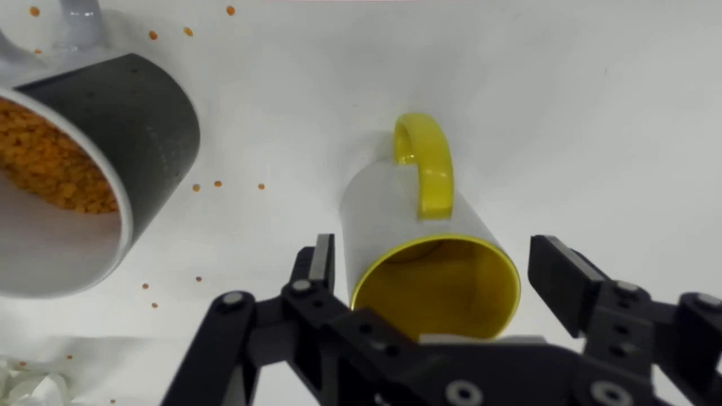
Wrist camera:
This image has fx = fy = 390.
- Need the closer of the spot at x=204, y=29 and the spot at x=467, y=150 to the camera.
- the spot at x=204, y=29
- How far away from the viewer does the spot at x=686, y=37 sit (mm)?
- 227 millimetres
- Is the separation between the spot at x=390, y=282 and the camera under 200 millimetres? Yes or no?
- no
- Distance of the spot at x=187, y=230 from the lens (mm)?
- 262 millimetres
